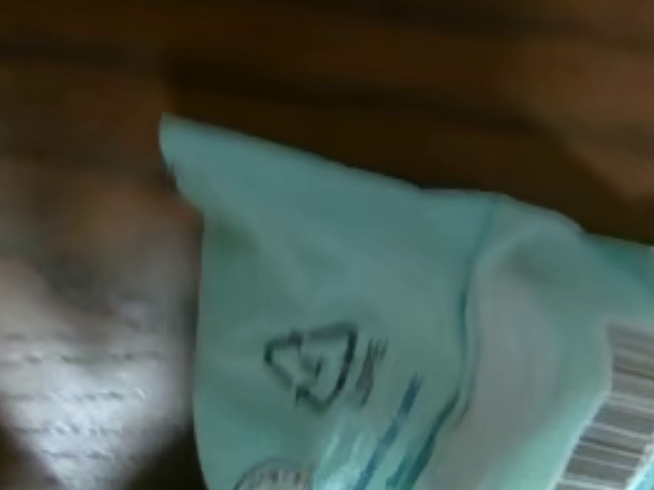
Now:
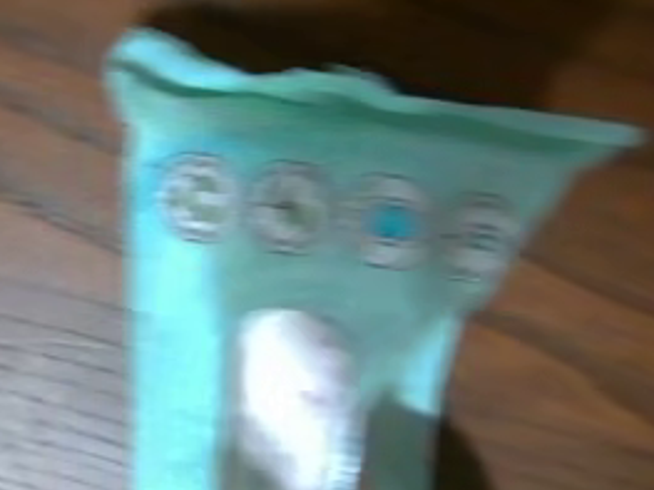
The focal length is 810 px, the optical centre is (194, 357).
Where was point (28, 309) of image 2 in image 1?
hidden
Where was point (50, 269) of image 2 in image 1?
hidden
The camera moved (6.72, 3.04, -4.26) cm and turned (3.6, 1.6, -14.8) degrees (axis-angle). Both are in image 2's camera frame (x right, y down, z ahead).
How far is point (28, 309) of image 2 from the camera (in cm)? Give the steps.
Same point in image 1: hidden, so can't triangulate
Estimated depth ≈ 16.9 cm
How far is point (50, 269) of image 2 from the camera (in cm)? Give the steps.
Same point in image 1: hidden, so can't triangulate
Estimated depth ≈ 16.6 cm
